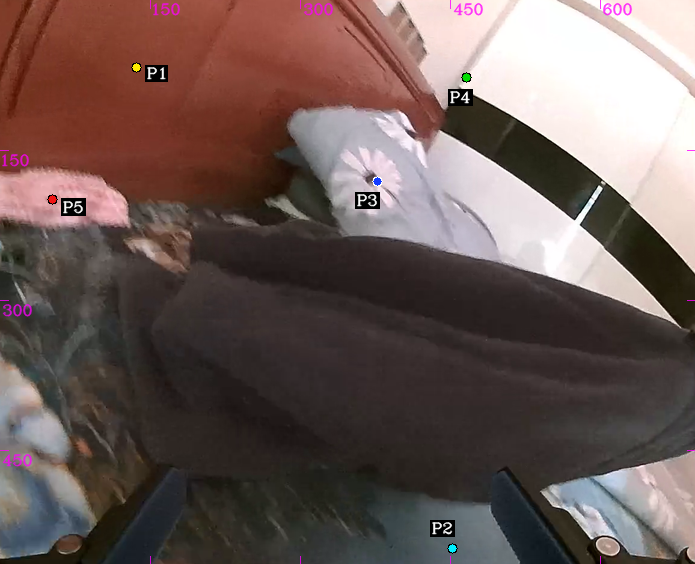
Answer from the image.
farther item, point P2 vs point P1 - Point P1.
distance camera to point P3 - 25.8 inches.
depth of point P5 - 12.4 inches.
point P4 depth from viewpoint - 68.6 inches.
